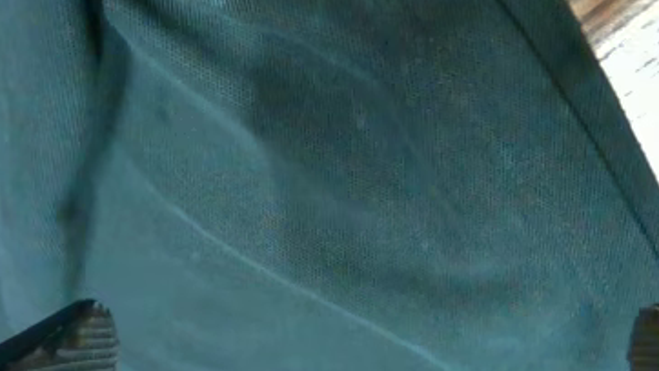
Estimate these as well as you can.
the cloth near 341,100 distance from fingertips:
0.06 metres.
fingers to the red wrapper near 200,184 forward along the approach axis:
No red wrapper visible.
